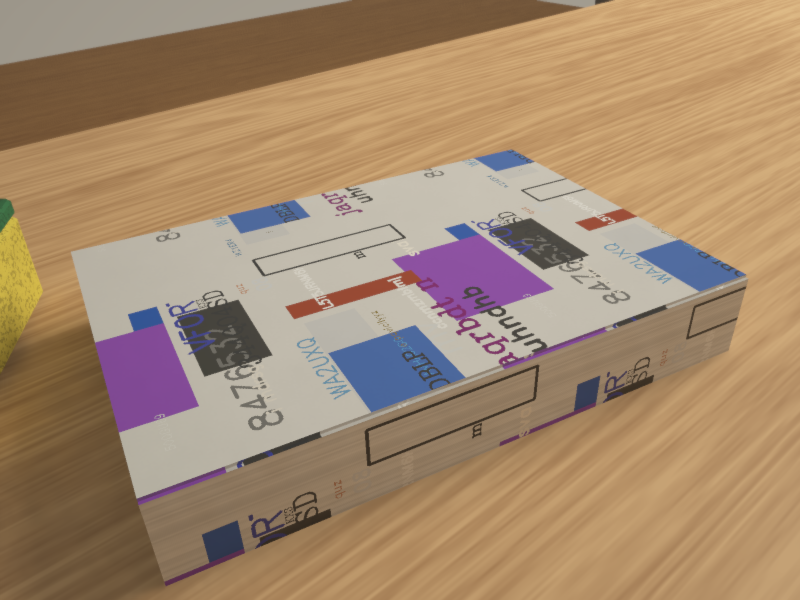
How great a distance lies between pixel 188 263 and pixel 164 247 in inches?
0.63

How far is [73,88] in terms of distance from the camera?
3501 millimetres

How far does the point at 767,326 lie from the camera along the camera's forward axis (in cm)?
24.0

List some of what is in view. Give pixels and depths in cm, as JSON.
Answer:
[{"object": "book", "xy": [378, 341], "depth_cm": 19.1}]

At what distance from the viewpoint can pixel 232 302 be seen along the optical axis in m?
0.210

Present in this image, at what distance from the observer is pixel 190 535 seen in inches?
6.21

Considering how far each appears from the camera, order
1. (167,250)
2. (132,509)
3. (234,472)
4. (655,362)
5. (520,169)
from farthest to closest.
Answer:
(520,169)
(167,250)
(655,362)
(132,509)
(234,472)

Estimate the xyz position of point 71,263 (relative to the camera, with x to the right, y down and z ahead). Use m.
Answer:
(-0.135, -0.015, 0.291)

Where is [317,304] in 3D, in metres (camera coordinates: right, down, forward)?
(-0.024, 0.001, 0.208)

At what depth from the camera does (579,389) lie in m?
0.201

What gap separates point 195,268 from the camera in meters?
0.228

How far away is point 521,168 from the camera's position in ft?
0.948

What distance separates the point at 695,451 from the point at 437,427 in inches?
2.85

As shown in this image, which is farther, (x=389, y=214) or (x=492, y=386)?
(x=389, y=214)

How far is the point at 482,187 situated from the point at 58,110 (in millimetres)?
3429

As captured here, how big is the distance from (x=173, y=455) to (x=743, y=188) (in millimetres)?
289

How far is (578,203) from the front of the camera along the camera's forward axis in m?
0.260

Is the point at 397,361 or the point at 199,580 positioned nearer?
the point at 199,580
